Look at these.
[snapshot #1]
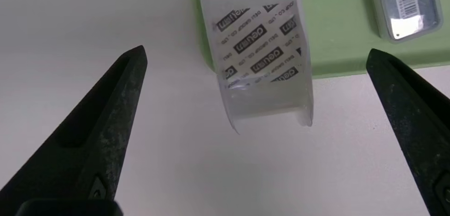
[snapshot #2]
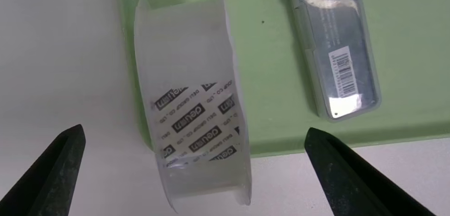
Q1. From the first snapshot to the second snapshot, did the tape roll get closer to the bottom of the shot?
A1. Yes.

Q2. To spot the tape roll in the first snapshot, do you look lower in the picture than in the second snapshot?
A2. No.

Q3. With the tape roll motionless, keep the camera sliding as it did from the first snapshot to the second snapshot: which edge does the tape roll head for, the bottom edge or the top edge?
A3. The bottom edge.

